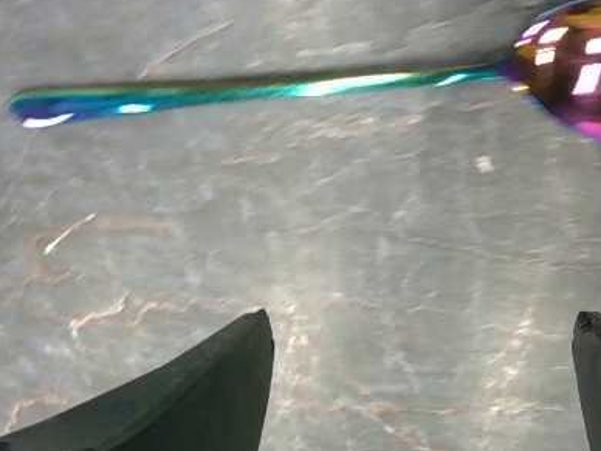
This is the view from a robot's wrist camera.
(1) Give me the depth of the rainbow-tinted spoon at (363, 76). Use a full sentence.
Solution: In this image, the depth of the rainbow-tinted spoon at (363, 76) is roughly 7 inches.
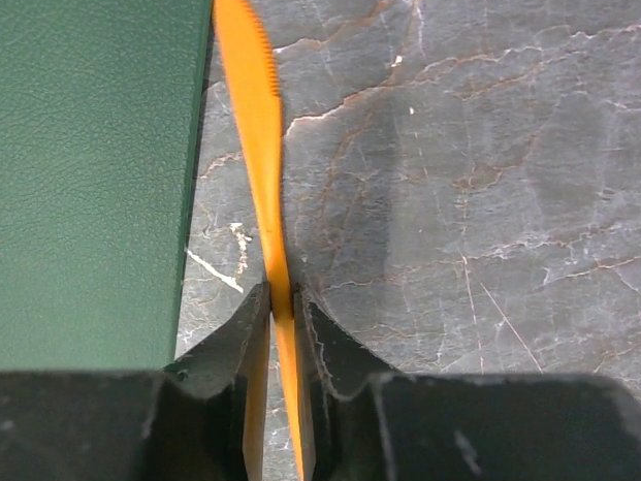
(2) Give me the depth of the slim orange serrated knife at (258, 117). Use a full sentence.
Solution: In this image, the depth of the slim orange serrated knife at (258, 117) is roughly 5 inches.
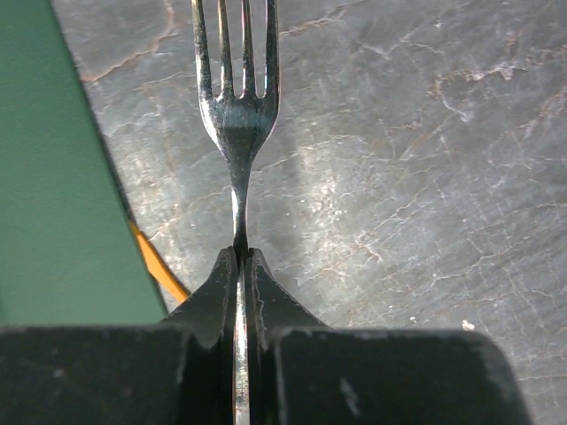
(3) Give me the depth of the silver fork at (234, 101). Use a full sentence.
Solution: In this image, the depth of the silver fork at (234, 101) is roughly 5 inches.
